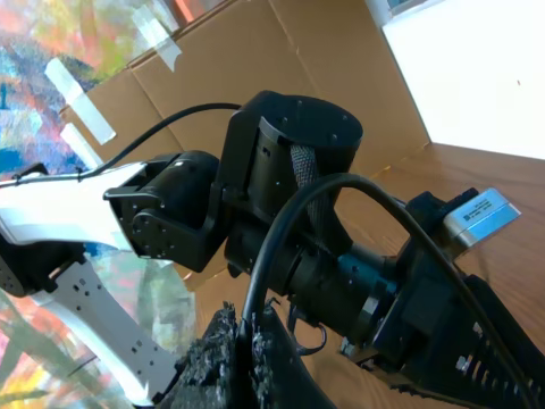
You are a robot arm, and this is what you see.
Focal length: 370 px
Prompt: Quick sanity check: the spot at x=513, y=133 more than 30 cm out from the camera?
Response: Yes

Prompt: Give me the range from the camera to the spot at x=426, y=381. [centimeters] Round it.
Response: 19 cm

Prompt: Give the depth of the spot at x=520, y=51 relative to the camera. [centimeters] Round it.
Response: 67 cm

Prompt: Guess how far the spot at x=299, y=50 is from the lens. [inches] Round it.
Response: 37 in

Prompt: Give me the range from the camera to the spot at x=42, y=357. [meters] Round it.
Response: 1.05 m

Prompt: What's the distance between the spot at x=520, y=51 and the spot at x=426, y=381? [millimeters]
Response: 693 mm

